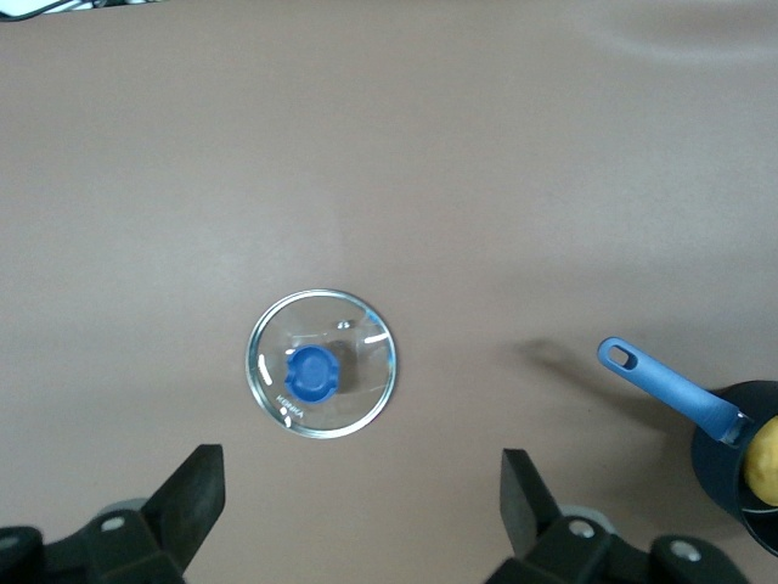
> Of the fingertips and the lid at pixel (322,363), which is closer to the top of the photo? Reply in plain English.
The lid at pixel (322,363) is nearer the top of the photo than the fingertips.
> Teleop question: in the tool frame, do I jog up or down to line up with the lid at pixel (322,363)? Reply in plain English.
In gripper coordinates, the vertical direction toward the lid at pixel (322,363) is down.
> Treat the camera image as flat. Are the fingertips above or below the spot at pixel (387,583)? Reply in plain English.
In the camera image, the fingertips are above the spot at pixel (387,583).
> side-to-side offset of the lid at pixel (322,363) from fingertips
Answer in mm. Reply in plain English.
Measured sideways from the fingers, the position of the lid at pixel (322,363) is 63 mm left.
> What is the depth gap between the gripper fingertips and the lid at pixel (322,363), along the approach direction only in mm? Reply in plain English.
Counting only the direction the gripper points, the lid at pixel (322,363) is ahead of the jaw tips by 326 mm.
